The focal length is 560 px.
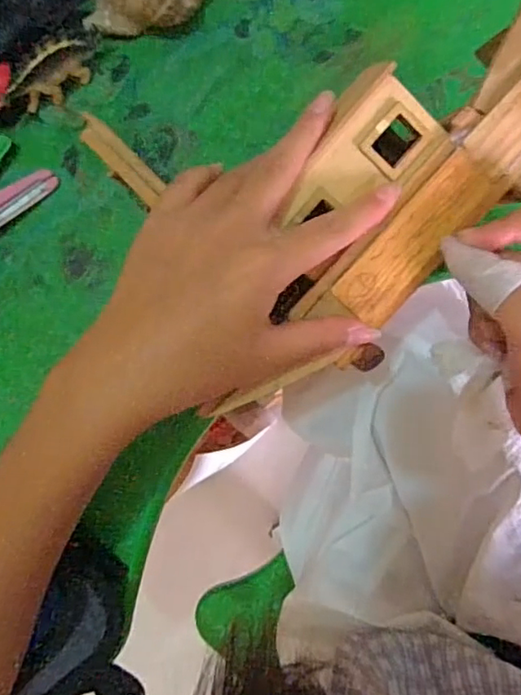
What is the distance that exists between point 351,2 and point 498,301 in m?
0.226

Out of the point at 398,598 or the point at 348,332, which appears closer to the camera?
the point at 348,332

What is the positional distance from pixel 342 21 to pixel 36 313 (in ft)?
0.876

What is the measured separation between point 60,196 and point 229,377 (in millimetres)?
196

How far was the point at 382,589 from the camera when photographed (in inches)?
17.48

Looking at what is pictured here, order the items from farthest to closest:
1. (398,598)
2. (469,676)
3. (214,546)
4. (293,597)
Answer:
(214,546) → (293,597) → (398,598) → (469,676)

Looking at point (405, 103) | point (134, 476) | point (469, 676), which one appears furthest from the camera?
point (469, 676)

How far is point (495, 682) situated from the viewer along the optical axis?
36.0cm

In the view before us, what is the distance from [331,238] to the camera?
0.778ft

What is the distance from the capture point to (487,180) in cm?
26.0

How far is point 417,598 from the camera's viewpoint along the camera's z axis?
434 millimetres

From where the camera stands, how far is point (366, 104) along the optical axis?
250 mm

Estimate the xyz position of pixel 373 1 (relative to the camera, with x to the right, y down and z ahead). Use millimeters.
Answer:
(71, -219, 338)

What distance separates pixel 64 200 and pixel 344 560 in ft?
1.131

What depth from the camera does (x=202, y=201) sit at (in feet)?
0.796

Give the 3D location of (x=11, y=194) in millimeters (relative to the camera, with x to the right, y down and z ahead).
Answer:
(-156, -96, 341)

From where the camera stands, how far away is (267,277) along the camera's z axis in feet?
0.740

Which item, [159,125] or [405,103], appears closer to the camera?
[405,103]

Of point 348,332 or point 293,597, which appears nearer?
point 348,332

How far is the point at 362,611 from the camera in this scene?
17.47 inches

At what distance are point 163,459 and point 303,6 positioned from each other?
0.972 feet

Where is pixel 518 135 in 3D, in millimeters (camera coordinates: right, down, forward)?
(121, -100, 257)

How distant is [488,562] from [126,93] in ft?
1.287
